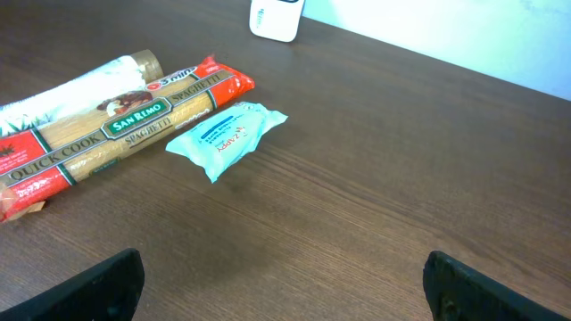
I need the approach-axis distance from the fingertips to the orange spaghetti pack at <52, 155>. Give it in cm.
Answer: 18.8 cm from the fingertips.
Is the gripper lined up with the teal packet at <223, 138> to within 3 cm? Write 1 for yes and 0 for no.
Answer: 0
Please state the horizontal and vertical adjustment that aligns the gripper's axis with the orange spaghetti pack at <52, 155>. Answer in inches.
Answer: You'd move 9.1 in to the left and 1.7 in down.
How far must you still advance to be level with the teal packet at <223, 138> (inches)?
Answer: 9.2 in from the fingertips.
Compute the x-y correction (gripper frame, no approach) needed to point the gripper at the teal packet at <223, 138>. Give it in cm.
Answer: To center the teal packet at <223, 138> on the tool axis, the gripper moves 6.8 cm to the left and 4.3 cm down.
